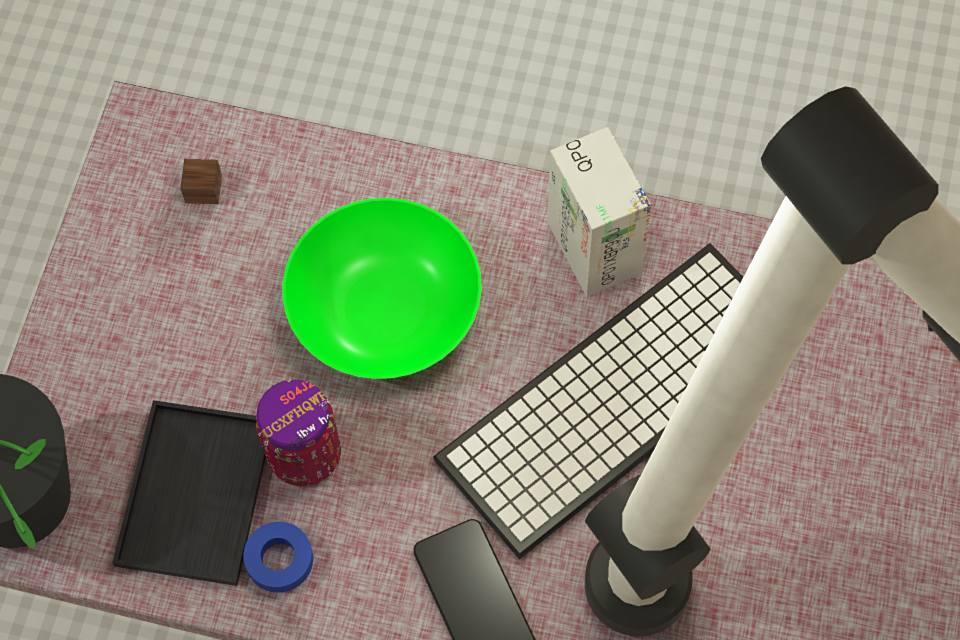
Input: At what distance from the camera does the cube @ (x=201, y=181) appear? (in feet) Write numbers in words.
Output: six feet
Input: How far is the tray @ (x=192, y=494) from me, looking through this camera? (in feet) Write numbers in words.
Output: six feet
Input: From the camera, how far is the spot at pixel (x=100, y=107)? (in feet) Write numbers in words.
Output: nine feet
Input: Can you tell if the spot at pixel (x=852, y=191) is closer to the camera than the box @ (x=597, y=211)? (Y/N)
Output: Y
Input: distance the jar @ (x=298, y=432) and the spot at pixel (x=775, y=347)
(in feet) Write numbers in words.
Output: two feet
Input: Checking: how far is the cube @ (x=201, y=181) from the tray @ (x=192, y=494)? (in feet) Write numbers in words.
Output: one foot
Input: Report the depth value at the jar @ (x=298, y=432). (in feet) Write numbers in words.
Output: six feet
